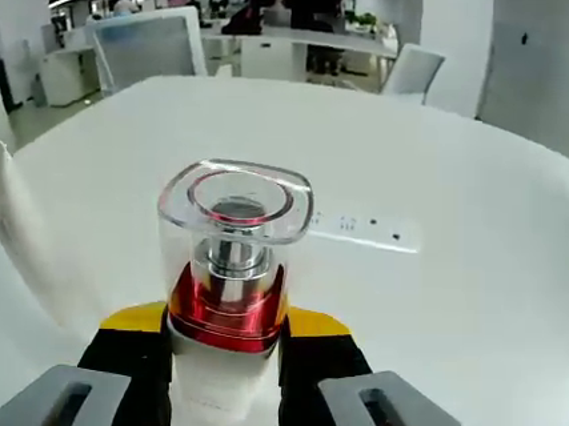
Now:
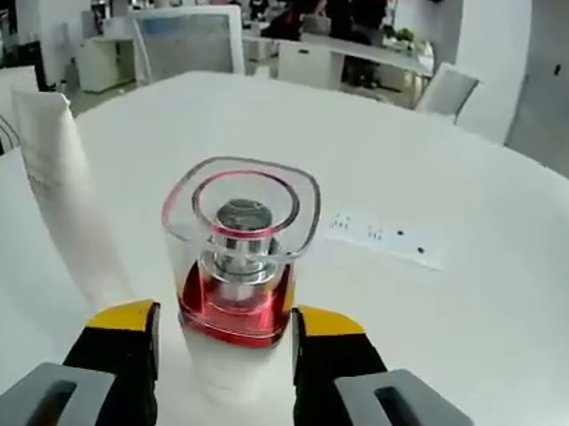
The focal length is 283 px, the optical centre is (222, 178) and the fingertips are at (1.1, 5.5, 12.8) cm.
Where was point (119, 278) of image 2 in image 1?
[89, 303]
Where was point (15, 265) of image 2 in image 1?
out of view
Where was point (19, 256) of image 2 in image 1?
out of view
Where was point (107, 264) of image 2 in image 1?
[74, 291]
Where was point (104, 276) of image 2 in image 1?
[73, 303]
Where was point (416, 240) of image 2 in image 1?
[390, 227]
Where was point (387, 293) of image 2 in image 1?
[364, 284]
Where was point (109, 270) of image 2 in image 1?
[78, 297]
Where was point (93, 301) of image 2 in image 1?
[66, 327]
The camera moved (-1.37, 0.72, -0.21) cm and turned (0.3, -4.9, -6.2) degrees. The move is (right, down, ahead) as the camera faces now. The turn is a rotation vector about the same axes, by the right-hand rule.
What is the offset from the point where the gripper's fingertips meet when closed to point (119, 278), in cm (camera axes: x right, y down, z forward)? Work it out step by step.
Match in image 1: (89, 303)
Lens distortion: too large to triangulate
Depth by eye ≈ 14.6 cm
Right of the camera ≈ -5.9 cm
Down from the camera ≈ 5.7 cm
Offset = (right, down, depth) − fingertips = (-5.9, 5.7, 14.6) − (1.1, 5.5, 12.8) = (-7.0, 0.2, 1.8) cm
Between the fingers? no
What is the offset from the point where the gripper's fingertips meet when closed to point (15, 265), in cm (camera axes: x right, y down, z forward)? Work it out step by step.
Match in image 1: out of view, so can't triangulate
Depth by eye ≈ 23.4 cm
Right of the camera ≈ -22.4 cm
Down from the camera ≈ 9.5 cm
Offset = (right, down, depth) − fingertips = (-22.4, 9.5, 23.4) − (1.1, 5.5, 12.8) = (-23.5, 4.0, 10.6) cm
Between the fingers? no
